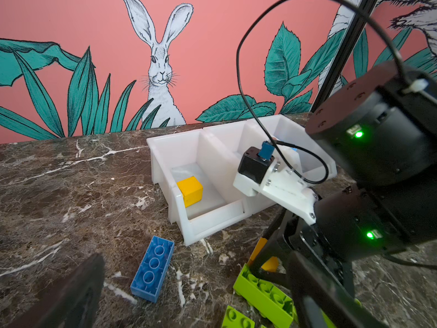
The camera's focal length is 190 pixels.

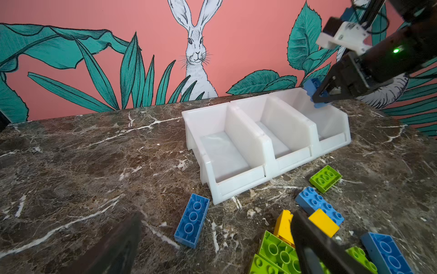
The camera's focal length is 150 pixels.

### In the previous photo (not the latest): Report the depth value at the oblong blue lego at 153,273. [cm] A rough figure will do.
23

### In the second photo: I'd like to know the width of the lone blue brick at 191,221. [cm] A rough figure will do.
3

